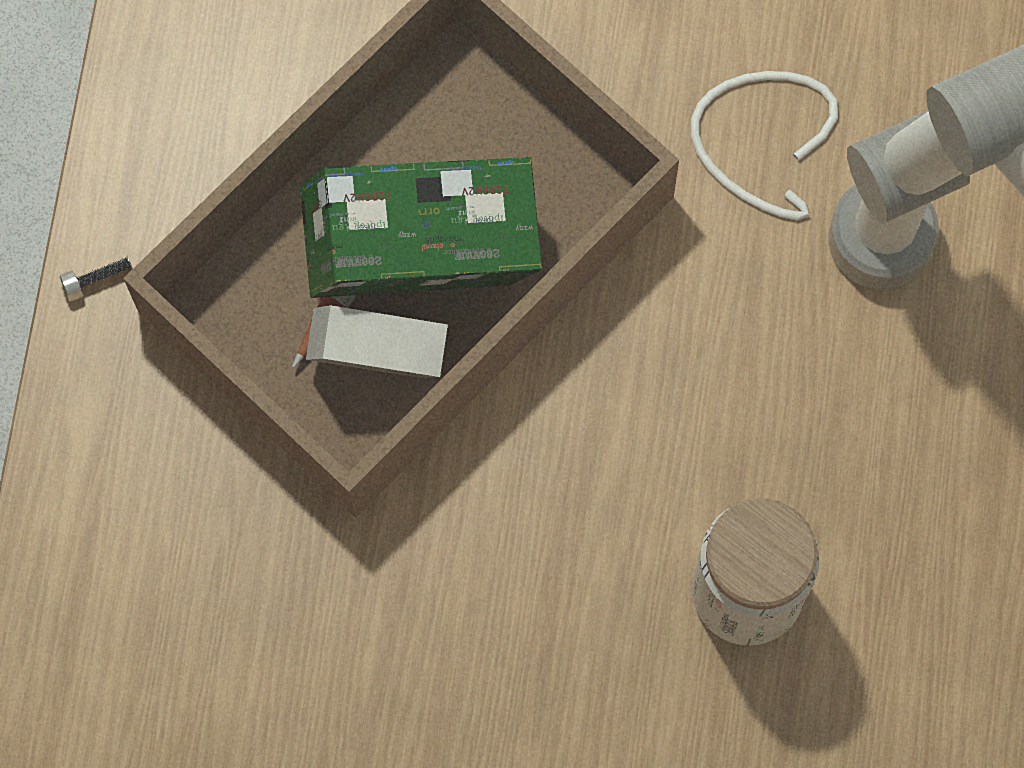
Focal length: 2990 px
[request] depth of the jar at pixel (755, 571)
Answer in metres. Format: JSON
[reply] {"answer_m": 1.78}
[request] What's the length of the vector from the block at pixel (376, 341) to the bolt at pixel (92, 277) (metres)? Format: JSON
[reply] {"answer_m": 0.21}
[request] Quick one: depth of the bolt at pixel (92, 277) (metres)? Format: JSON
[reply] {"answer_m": 1.95}
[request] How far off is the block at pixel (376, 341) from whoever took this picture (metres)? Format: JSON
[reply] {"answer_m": 1.88}
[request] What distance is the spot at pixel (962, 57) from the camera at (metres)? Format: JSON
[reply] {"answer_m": 2.00}
